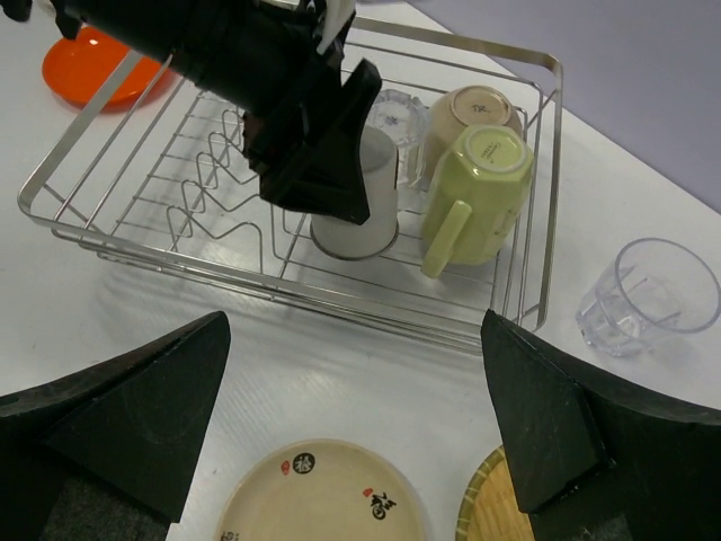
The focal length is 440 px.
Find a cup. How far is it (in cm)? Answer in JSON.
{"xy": [657, 293], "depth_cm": 40.5}
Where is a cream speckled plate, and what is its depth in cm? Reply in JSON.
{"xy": [319, 489], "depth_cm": 34.2}
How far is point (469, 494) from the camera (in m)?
0.329
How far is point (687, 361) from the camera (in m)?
0.407
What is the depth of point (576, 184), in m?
0.503
